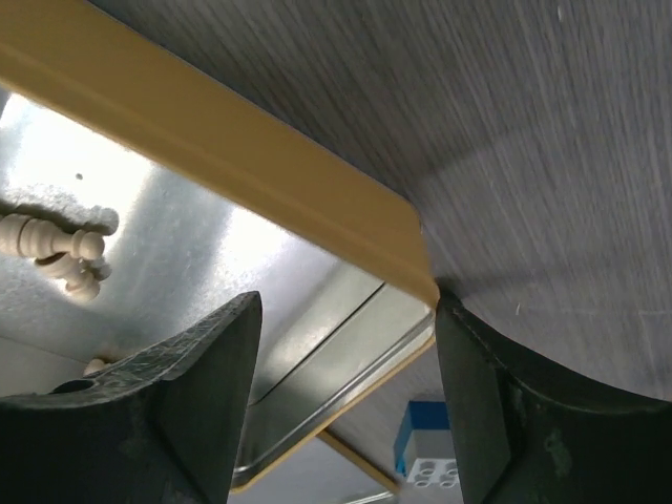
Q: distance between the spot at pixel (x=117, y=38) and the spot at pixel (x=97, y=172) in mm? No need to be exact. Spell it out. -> Fifty-nine millimetres
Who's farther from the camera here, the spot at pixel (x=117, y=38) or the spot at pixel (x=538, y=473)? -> The spot at pixel (x=117, y=38)
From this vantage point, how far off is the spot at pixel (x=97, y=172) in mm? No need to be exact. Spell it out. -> One hundred eighty millimetres
